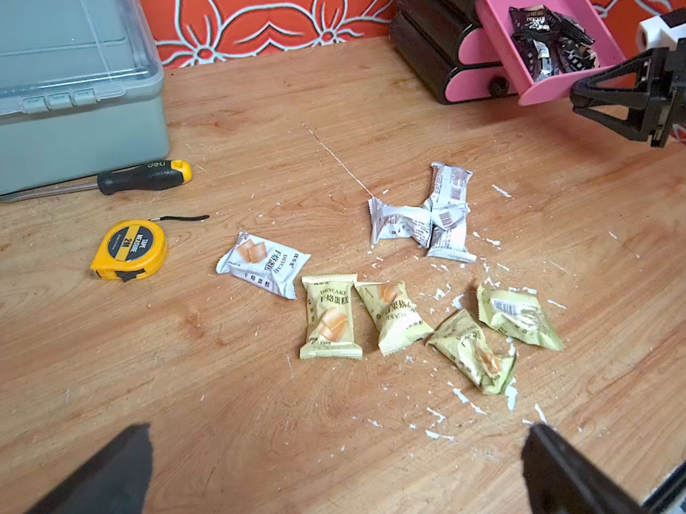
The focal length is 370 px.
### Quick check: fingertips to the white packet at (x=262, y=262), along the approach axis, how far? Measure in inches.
9.9in

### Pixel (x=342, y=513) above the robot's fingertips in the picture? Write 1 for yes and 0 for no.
0

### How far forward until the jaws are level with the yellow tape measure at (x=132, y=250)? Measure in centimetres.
24.8cm

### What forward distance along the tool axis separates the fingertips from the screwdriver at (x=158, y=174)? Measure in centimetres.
33.8cm

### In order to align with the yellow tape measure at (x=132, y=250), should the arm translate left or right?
Left

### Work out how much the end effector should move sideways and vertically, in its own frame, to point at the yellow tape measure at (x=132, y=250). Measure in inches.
Left by 7.5in, down by 3.6in

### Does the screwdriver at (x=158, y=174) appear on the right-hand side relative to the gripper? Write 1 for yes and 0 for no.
0

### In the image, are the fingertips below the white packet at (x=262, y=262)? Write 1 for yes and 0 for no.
1

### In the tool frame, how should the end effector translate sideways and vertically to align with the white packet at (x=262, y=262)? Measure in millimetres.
Left by 68mm, down by 104mm

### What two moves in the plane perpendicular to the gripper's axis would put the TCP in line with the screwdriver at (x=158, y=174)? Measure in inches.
Left by 7.7in, down by 2.0in

